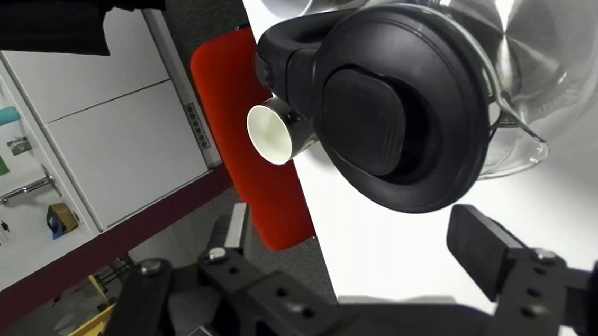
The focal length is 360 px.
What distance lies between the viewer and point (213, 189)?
2290 millimetres

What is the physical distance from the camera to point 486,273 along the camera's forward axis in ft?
0.45

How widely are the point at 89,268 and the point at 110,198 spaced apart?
0.38 m

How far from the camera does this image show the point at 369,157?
0.20 meters

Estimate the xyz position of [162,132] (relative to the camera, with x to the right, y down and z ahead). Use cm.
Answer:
(-78.4, -20.4, 204.3)

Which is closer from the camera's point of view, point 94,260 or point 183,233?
point 94,260

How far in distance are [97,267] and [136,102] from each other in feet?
2.95

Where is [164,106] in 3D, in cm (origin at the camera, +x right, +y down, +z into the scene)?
(-77.4, -35.2, 204.2)

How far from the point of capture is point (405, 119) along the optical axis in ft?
0.57

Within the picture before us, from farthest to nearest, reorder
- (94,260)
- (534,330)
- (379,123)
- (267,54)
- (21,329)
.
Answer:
(21,329), (94,260), (267,54), (379,123), (534,330)

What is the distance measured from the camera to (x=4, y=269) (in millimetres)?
1799

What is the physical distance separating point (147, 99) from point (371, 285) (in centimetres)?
174.3

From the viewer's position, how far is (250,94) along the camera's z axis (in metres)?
0.70

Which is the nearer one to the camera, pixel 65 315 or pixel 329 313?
pixel 329 313

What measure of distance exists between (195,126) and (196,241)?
4.634 ft

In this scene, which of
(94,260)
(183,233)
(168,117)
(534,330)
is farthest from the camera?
(183,233)

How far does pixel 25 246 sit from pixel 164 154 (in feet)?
3.15

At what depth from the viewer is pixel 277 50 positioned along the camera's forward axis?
0.785ft

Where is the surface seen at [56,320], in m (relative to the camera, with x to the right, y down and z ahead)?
(-3.321, 2.091, 4.766)

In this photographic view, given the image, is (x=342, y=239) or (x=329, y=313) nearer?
(x=329, y=313)

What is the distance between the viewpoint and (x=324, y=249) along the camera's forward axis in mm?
692

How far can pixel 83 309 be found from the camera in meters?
5.03

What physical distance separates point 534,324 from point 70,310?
20.147 ft
